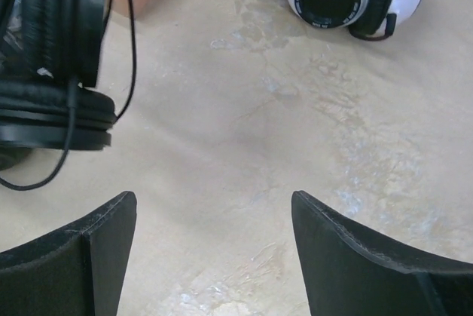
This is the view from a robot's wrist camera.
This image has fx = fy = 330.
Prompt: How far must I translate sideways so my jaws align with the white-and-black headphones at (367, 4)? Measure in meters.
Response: 0.151 m right

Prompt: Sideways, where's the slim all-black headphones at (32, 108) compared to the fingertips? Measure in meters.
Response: 0.085 m left

